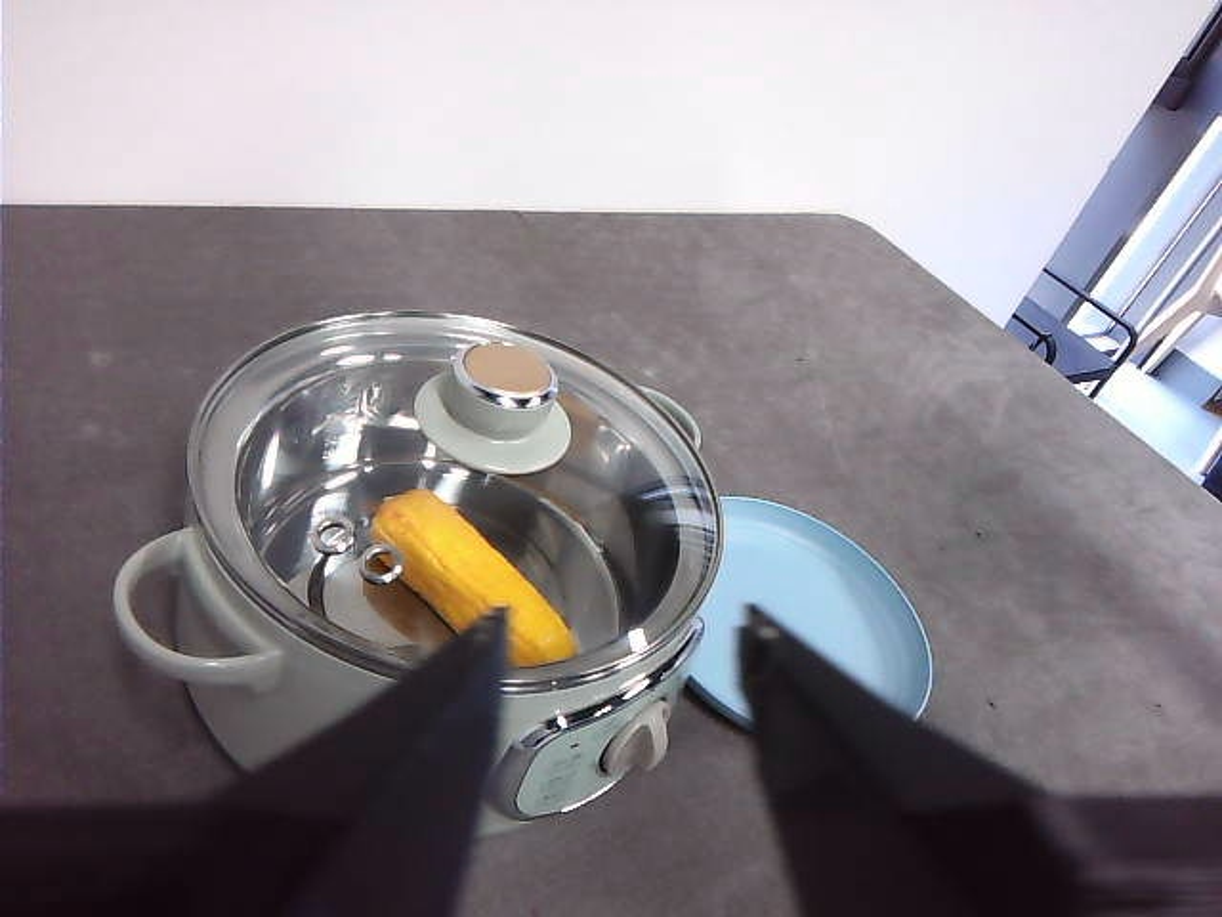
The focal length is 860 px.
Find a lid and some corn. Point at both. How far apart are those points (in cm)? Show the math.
Lid: at (548, 449), depth ≈ 37.6 cm
Corn: at (461, 574), depth ≈ 41.5 cm
Gap across the image ≈ 7.5 cm
Depth gap = 41.5 - 37.6 = 3.9 cm
Straight-line distance = √(gap across the image² + depth gap²) = √(7.5² + 3.9²) = 8.5 cm
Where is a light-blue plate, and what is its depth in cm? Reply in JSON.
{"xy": [787, 562], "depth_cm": 61.5}
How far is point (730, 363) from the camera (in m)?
0.809
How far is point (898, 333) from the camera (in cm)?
96.3
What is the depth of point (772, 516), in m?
0.627
